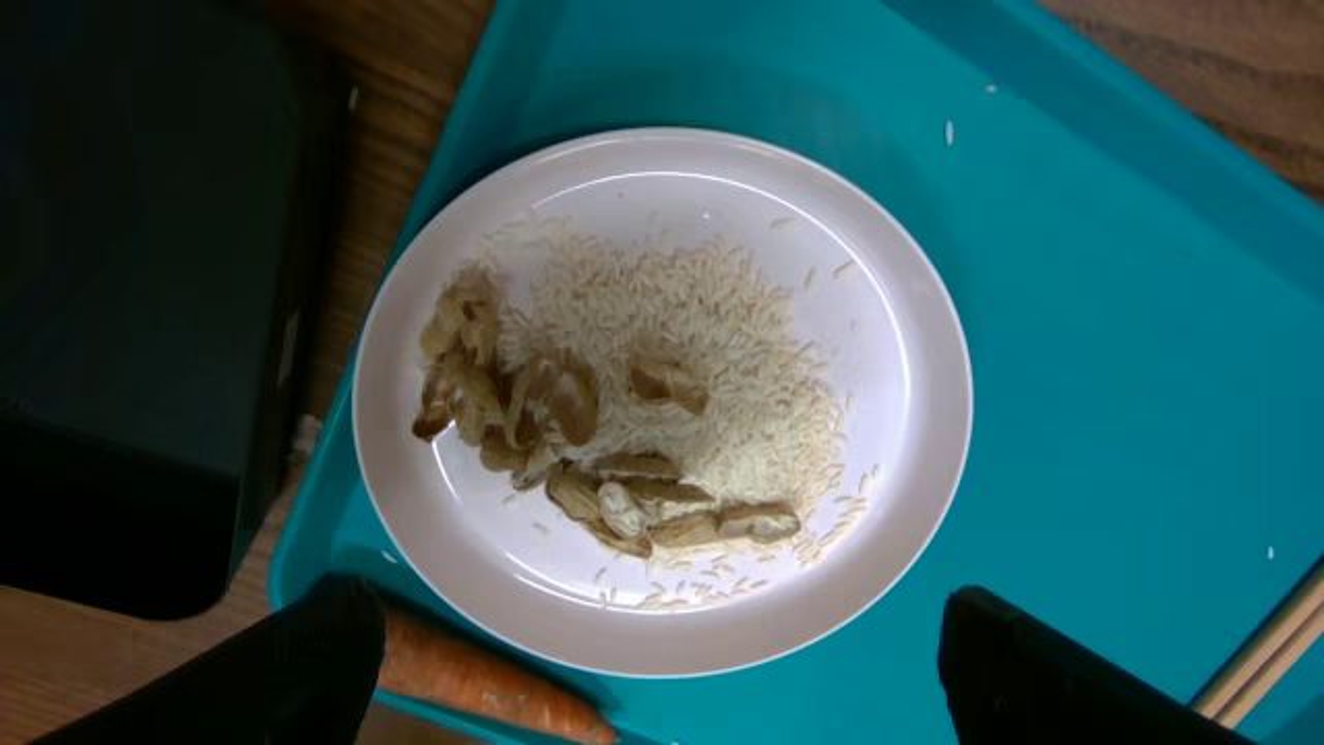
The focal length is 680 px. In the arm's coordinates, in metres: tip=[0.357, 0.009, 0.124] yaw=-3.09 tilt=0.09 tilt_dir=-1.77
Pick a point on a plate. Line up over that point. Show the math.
Plate: pixel (687, 185)
Going straight down, the gripper lands at: (653, 355)
Offset right in the picture ≈ 0.009 m
Offset up in the picture ≈ 0.047 m
Picture right, in the arm's axes = (cos(yaw), sin(yaw)) = (cos(-3.09), sin(-3.09)) = (-0.999, -0.052)
Picture up, in the arm's axes = (-sin(yaw), cos(yaw)) = (0.052, -0.999)
Move = offset right × picture right + offset up × picture up = 0.009 × (-0.999, -0.052) + 0.047 × (0.052, -0.999) = (-0.007, -0.047) m
Goal = tip + move = (0.357, 0.009) + (-0.007, -0.047) = (0.350, -0.038) m
Length of the move = √((-0.007)² + (-0.047)²) = 0.048 m
Lined up before moving (within 0.02 m)? 0.048 ≥ 0.02, so no
